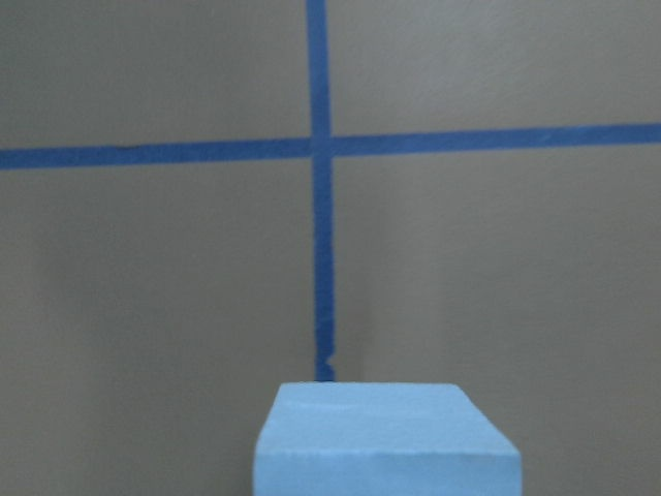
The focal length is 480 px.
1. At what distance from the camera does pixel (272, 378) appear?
Roughly 22.7 centimeters from the viewpoint.
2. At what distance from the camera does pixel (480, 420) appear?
Roughly 14.2 centimeters from the viewpoint.
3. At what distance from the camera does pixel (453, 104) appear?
Roughly 23.1 centimeters from the viewpoint.
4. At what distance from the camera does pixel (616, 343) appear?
Roughly 22.6 centimeters from the viewpoint.
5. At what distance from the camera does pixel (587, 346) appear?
Roughly 22.6 centimeters from the viewpoint.
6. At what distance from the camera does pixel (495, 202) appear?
Roughly 22.9 centimeters from the viewpoint.
